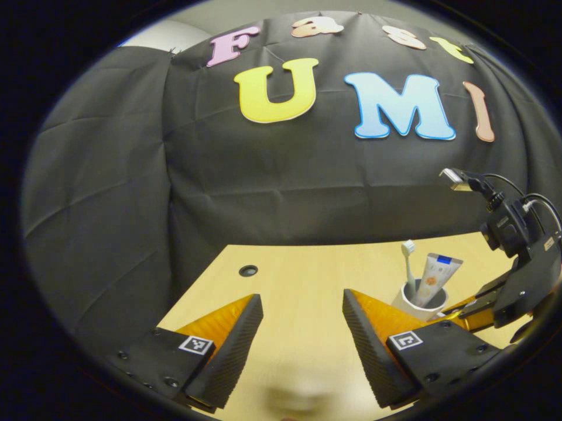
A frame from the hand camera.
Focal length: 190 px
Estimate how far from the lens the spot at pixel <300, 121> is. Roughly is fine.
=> ~26 inches
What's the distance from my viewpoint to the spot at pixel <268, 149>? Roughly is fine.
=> ~28 inches
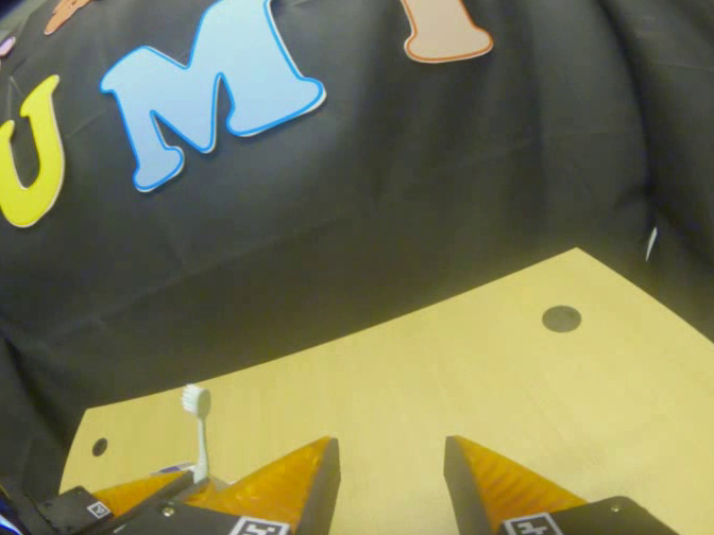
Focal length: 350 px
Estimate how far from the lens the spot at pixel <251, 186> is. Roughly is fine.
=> ~20 inches
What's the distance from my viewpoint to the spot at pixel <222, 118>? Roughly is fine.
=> ~18 inches
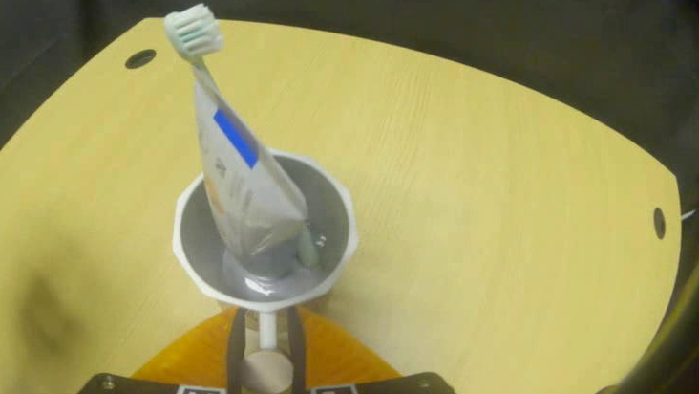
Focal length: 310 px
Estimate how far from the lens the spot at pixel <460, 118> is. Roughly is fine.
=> ~12 inches
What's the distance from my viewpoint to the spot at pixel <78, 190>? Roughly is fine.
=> ~9 inches
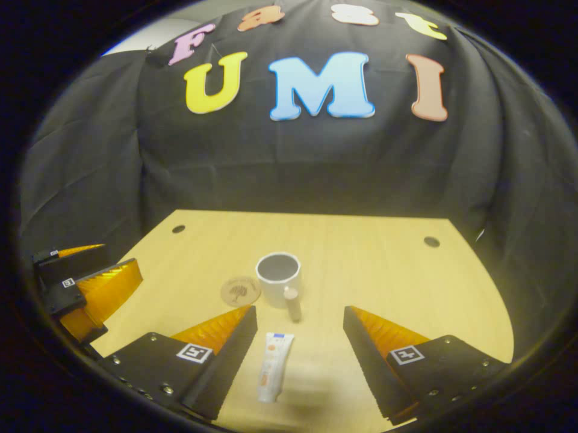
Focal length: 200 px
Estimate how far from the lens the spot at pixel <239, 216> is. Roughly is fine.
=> ~28 inches
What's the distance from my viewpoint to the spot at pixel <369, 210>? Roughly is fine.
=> ~27 inches
